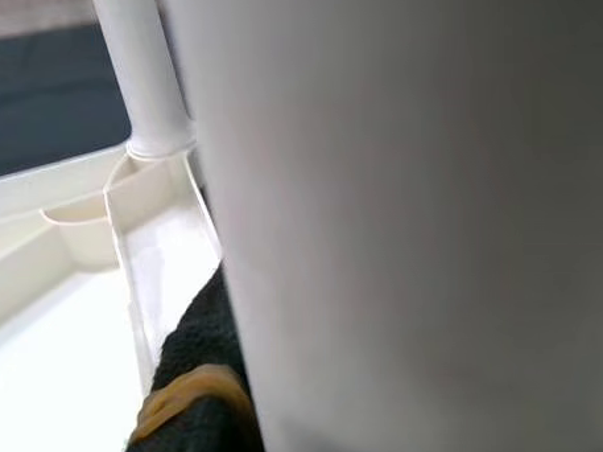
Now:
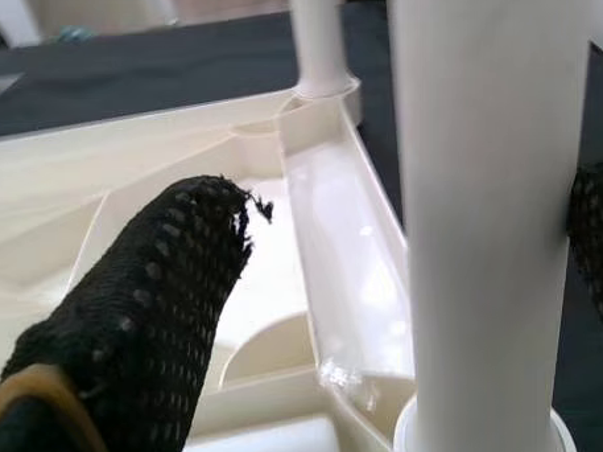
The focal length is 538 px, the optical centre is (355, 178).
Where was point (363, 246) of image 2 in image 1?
hidden
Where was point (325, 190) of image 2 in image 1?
[179, 289]
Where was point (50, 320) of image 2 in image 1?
on the gripper
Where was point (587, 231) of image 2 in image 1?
on the gripper
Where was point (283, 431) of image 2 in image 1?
out of view
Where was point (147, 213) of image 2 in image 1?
on the gripper
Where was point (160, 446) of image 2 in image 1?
on the gripper
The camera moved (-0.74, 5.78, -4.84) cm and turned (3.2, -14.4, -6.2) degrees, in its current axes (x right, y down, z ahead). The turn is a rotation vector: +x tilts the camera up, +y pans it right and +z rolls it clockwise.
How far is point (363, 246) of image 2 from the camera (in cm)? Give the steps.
Same point in image 1: hidden, so can't triangulate
Depth by eye ≈ 27.8 cm
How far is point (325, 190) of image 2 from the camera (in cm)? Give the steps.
Same point in image 1: (179, 289)
Lens distortion: small
With the camera's turn undone = (179, 289) rotated by (-3.2, 14.4, 6.2) degrees = (307, 302)
Parallax in y = 302 − 190 = 112 px
Pixels from centre = 302 − 178 = 124 px
Depth = (focal length × move down − pixels from centre × move ahead) / parallax = (538 × 5.78 − 124 × (-4.84)) / 112 = (3109.64 − (-600.16)) / 112 = 3709.8 / 112 = 33.1 cm
